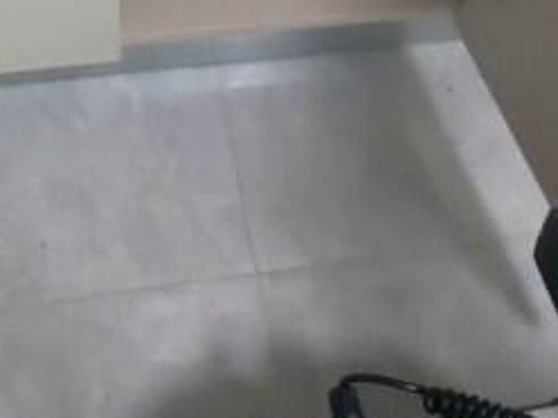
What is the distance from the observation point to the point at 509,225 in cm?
90.6

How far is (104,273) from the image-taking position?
0.795 metres

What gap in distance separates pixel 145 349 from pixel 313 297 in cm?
19.8

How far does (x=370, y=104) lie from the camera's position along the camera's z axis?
932 mm

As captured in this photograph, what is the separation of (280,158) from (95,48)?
254mm

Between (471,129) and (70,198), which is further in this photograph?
(471,129)

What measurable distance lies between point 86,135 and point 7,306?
220 mm

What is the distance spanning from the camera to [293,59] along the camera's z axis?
3.079 ft

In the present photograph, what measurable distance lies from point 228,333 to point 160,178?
0.197 meters

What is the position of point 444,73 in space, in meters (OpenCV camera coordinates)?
(0.206, -0.171, 0.968)

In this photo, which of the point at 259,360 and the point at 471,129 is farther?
the point at 471,129

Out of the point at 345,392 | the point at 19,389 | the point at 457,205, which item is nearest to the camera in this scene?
the point at 345,392

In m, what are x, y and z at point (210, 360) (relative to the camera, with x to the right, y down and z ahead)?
(-0.076, 0.164, 0.780)

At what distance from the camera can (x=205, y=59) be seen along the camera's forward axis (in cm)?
89.3

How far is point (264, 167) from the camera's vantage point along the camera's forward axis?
0.877 metres

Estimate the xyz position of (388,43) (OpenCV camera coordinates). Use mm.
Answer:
(131, -203, 943)

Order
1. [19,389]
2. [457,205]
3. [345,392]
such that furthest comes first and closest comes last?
[457,205] → [19,389] → [345,392]

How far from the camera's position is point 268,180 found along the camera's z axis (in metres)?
0.872

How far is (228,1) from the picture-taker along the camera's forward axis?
0.791 metres

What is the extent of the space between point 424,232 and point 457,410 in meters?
0.346

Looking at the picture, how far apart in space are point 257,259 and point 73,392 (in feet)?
0.821

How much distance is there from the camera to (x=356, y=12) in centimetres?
81.8
